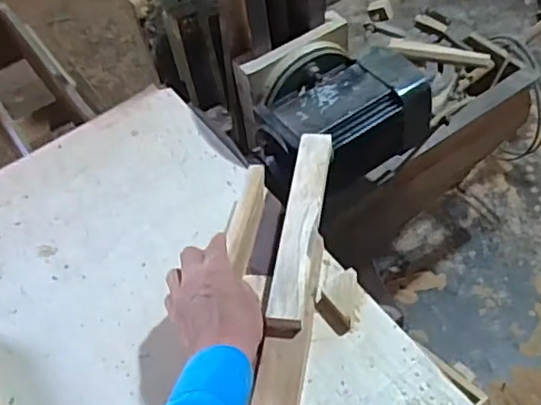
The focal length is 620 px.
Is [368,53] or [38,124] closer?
[368,53]

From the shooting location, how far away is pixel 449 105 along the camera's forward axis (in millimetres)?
1310

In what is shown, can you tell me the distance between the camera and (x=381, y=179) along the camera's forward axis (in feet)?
3.897

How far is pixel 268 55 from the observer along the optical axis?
993mm

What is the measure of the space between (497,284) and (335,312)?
1.147 meters

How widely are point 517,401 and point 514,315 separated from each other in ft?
0.749

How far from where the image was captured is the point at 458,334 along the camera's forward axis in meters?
1.622

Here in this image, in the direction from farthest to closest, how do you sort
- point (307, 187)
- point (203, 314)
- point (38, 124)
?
point (38, 124) → point (307, 187) → point (203, 314)

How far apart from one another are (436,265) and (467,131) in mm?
525

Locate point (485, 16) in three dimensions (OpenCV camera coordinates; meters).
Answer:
(0.815, -0.707, 2.342)

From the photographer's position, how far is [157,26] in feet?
3.513

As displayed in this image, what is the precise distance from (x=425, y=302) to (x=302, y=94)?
0.926 meters

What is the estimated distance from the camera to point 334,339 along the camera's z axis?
67.5 centimetres

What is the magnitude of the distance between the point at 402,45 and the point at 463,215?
0.667m

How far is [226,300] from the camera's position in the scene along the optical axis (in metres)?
0.589

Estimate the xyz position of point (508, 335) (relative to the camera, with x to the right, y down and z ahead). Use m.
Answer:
(0.628, 0.352, 1.580)

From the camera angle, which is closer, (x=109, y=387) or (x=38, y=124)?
(x=109, y=387)

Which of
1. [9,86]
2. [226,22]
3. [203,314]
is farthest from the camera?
[9,86]

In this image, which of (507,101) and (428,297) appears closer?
(507,101)

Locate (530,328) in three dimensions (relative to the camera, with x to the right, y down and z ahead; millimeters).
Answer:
(689, 333, 1584)

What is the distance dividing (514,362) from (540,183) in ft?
1.928

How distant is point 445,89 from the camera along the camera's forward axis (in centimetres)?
131.3

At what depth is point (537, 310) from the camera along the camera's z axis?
5.294 feet
